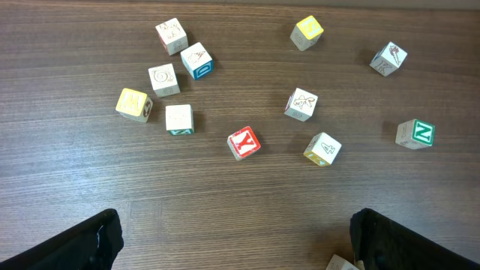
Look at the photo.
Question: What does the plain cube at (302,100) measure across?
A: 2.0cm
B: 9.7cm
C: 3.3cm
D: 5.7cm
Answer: C

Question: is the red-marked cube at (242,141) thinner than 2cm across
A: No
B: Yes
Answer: A

